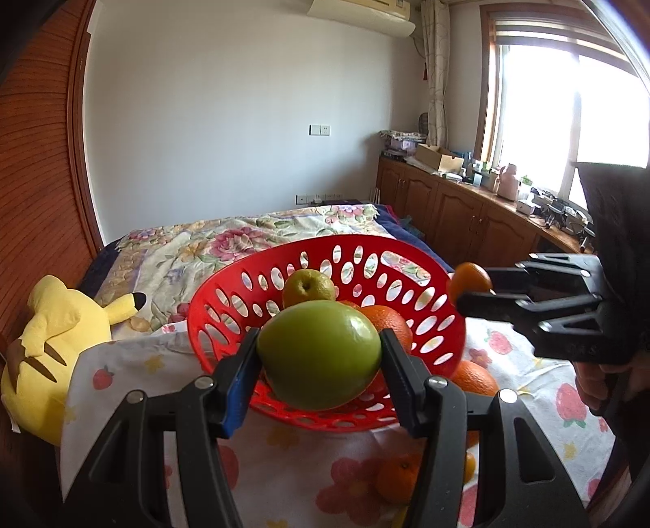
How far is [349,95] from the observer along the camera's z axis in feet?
5.472

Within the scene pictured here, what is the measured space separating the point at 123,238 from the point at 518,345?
1.480 metres

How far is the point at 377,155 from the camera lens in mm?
2060

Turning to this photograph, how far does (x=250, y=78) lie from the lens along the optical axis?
4.486 feet

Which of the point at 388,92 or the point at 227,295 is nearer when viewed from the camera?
the point at 227,295

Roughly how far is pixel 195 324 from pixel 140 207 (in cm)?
205.0

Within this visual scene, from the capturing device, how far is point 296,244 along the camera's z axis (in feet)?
0.995

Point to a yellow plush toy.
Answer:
(49, 337)

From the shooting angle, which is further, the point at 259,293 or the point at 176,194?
the point at 176,194

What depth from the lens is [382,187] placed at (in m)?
2.142

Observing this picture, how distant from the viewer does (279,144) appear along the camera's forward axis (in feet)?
5.745

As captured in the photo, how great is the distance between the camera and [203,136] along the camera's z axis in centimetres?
150.4

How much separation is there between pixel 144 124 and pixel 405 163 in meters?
2.062

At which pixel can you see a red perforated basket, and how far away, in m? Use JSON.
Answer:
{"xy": [406, 259], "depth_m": 0.285}

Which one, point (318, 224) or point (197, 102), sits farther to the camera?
point (197, 102)

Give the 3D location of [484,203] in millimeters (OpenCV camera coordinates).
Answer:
(938, -381, 1194)

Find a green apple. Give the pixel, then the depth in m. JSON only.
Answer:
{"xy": [319, 353], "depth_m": 0.087}

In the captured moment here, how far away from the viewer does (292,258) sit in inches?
11.85

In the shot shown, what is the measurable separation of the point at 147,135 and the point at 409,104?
2228 mm

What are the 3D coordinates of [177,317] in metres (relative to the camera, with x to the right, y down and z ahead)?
(-0.432, 0.145, 0.644)
